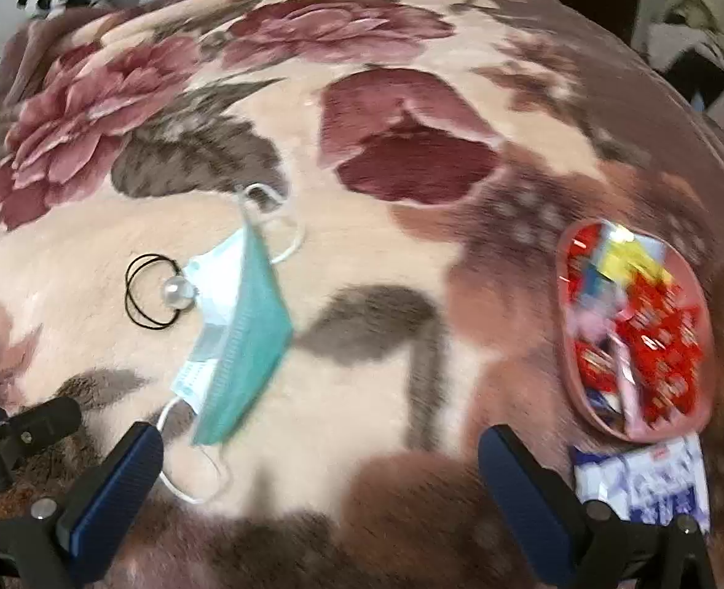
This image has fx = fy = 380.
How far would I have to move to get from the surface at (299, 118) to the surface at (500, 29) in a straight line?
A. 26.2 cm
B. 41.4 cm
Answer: B
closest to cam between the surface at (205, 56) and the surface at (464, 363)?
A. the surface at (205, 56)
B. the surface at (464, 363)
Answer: B
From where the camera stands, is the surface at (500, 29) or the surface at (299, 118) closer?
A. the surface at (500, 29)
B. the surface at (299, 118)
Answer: B
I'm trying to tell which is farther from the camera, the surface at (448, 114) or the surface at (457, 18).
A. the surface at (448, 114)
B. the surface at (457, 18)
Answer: B
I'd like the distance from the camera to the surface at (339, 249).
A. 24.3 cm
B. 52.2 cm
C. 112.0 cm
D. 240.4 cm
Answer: A
